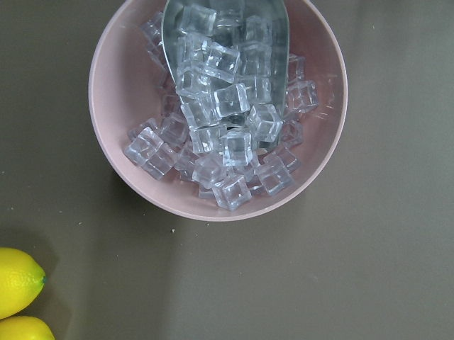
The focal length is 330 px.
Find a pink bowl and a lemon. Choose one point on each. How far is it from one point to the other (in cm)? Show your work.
Pink bowl: at (123, 98), depth ≈ 29.4 cm
Lemon: at (23, 278), depth ≈ 30.6 cm
Gap across the image ≈ 19.2 cm
Depth gap = 30.6 - 29.4 = 1.2 cm
Distance = sqrt(gap across the image^2 + depth gap^2) = sqrt(19.2^2 + 1.2^2) = 19.2 cm
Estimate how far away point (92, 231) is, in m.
0.349
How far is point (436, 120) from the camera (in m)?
0.351
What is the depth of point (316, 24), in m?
0.258
